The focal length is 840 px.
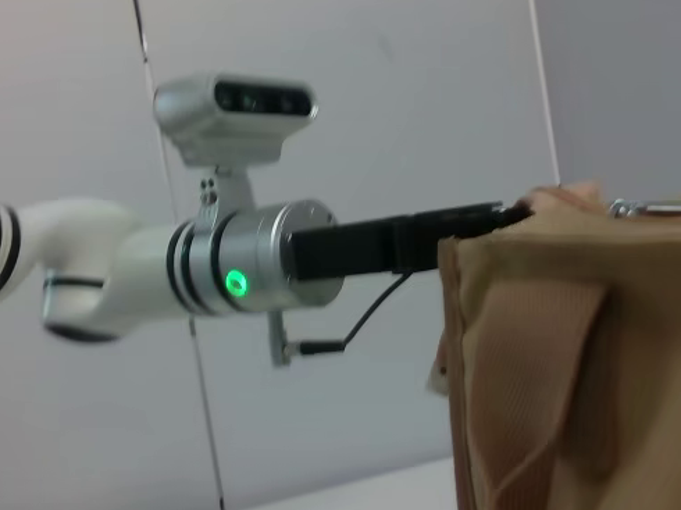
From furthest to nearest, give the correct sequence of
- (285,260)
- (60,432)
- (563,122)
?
1. (563,122)
2. (60,432)
3. (285,260)

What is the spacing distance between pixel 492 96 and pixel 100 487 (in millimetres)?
556

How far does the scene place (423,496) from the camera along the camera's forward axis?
75.9 cm

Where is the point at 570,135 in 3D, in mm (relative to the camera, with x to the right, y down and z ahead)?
(240, -125, 887)

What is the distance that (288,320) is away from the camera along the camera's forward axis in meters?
0.835

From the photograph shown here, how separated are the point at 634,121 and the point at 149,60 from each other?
46.1 cm

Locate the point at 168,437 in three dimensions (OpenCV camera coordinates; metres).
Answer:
(-0.163, 0.174, 0.799)

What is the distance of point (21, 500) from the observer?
0.762 m

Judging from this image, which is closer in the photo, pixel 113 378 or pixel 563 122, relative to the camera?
pixel 113 378

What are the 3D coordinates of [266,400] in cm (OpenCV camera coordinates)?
(-7.3, 14.4, 82.6)

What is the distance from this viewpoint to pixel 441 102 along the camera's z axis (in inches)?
34.89

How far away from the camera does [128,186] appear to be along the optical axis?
801 mm

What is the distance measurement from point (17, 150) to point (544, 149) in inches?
21.04

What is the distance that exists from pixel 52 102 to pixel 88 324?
0.341m

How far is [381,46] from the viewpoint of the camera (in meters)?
0.872

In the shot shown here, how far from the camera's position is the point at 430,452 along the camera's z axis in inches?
34.30

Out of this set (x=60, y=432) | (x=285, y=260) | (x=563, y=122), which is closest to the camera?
(x=285, y=260)

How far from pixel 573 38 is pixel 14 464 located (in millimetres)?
675

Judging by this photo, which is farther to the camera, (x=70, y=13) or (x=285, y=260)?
(x=70, y=13)

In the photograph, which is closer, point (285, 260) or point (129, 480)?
point (285, 260)

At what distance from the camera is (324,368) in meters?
0.844

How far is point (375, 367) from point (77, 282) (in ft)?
1.330

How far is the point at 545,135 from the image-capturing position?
36.04 inches
